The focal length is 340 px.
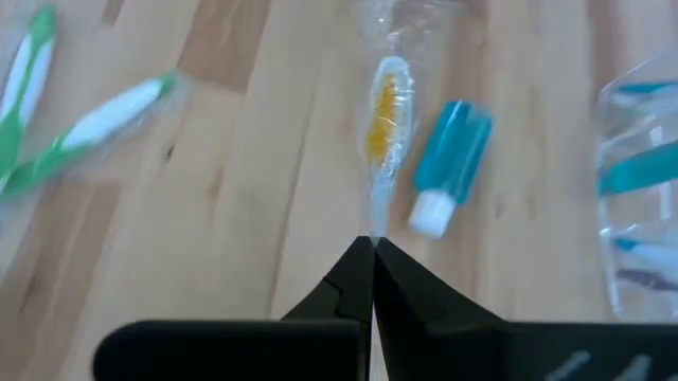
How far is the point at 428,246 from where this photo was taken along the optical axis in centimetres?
21.9

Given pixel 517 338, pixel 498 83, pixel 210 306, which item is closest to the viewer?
pixel 517 338

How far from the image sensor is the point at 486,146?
0.808 ft

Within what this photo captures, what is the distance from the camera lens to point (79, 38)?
0.212 metres

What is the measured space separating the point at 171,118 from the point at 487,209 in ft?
0.701

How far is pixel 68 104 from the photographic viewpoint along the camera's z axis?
201 millimetres

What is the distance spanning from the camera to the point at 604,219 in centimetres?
24.9

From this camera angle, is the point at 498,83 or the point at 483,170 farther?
the point at 498,83

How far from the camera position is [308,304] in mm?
64

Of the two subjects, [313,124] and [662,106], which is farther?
[662,106]

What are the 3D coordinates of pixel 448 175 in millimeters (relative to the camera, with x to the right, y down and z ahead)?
(68, -10, 214)

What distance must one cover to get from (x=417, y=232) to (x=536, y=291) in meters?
0.089

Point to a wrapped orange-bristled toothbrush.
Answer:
(384,118)

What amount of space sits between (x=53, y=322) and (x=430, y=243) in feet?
0.692

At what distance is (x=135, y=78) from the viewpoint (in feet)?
0.697

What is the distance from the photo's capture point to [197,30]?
229mm

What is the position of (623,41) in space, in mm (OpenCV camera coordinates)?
(251, -133, 301)

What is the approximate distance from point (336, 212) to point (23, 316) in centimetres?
16.9
